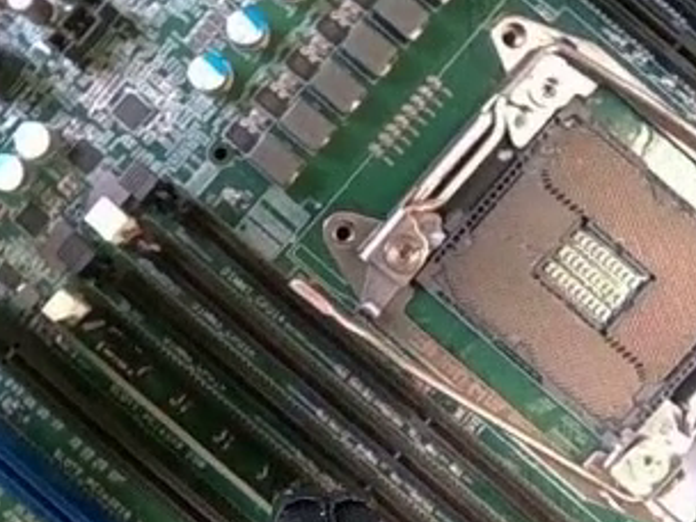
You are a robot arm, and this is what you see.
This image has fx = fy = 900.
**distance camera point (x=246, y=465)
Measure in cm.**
20.0

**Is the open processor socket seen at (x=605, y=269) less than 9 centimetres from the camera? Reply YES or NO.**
NO

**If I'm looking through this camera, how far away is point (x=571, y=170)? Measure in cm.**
20.0

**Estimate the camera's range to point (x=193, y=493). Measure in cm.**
19.3

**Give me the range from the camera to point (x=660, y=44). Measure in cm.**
19.6

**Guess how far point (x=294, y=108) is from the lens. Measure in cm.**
19.4

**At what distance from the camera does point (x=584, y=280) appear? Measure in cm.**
20.2

